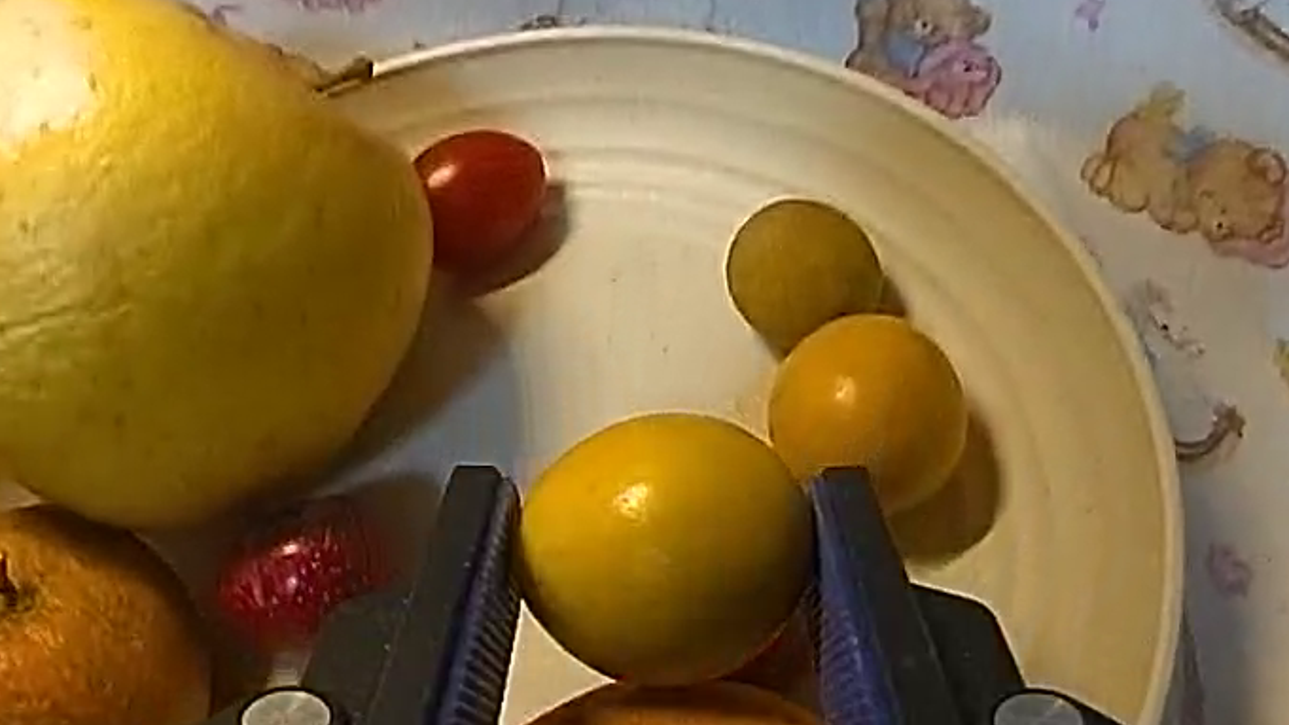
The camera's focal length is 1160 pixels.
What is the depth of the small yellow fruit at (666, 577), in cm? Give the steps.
Actual size ≈ 2.7 cm
Edge pixels: (666, 415), (666, 684)
Apparent size = 684 − 415 = 269 px
Distance from the camera = focal length × actual size ÷ apparent size = 1160 × 2.7 ÷ 269 = 11.6 cm
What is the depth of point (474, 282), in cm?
20.7
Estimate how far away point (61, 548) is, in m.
0.137
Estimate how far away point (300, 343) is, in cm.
14.4
